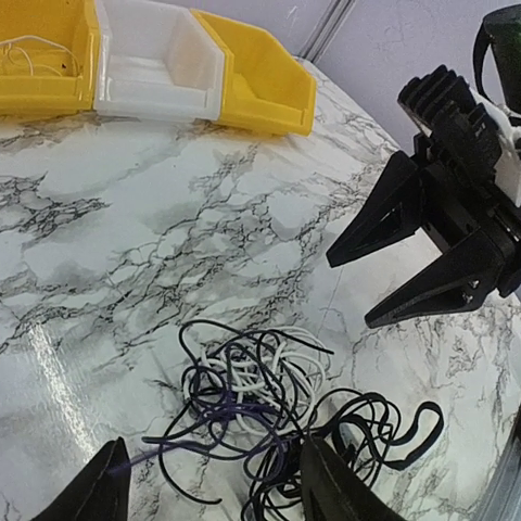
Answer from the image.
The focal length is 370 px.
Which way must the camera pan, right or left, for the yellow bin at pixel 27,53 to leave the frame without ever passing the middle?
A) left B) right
B)
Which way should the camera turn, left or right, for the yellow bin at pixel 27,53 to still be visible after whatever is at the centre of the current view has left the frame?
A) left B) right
A)
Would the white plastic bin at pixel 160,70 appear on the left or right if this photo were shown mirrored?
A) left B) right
B)
